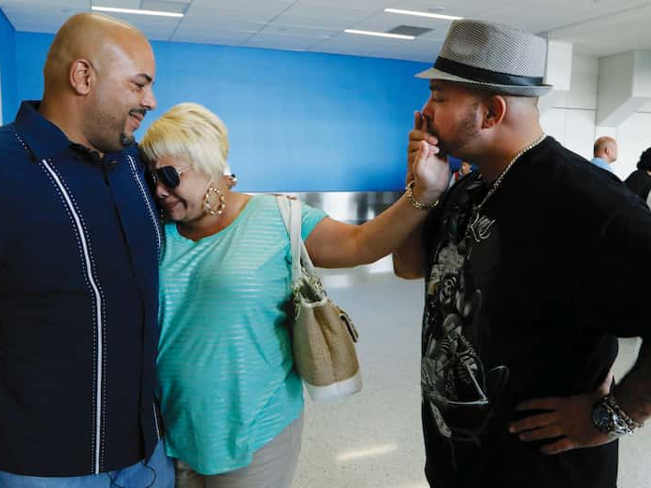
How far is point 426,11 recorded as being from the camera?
7.22 meters

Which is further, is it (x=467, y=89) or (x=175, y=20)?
(x=175, y=20)

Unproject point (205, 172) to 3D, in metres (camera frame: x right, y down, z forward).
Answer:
(-0.31, -0.19, 1.44)

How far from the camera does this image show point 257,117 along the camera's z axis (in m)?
9.58

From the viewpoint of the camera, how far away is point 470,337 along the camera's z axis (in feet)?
4.09

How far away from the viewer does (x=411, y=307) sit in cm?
559

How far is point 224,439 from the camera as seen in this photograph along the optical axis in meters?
1.40

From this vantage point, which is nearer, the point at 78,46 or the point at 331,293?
the point at 78,46

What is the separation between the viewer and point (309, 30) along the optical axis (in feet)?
26.9

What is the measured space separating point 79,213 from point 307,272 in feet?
1.90

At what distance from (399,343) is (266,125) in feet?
20.2

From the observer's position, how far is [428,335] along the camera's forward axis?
142 cm

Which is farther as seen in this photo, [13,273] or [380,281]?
[380,281]

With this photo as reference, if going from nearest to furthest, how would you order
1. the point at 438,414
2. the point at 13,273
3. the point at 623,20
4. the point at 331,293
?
the point at 13,273, the point at 438,414, the point at 331,293, the point at 623,20

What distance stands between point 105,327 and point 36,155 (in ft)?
1.28

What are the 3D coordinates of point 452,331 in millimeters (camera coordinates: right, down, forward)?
(292, 202, 1306)

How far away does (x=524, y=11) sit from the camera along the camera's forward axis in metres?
7.20

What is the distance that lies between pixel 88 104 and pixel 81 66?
8 cm

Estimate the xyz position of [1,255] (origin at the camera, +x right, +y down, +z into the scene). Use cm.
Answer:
(-64, 2, 109)

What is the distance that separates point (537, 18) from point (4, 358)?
8.01 metres

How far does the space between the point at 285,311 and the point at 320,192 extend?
8.51m

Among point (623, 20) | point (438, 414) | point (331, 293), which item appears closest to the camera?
point (438, 414)

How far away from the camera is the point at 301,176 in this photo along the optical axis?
997 centimetres
